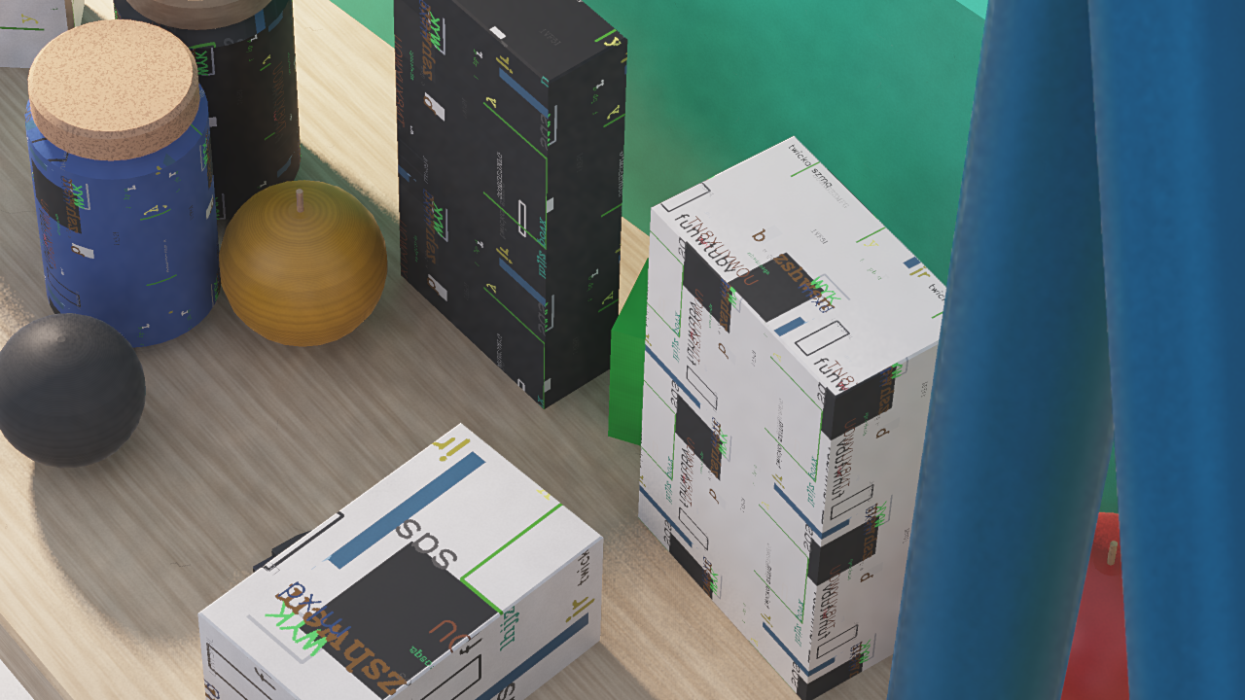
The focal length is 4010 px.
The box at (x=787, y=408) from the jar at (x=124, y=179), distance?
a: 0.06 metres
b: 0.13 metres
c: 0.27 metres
c
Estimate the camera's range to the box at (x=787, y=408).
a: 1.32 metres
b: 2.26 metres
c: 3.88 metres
a
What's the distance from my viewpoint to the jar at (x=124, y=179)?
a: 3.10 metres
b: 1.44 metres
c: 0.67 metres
b
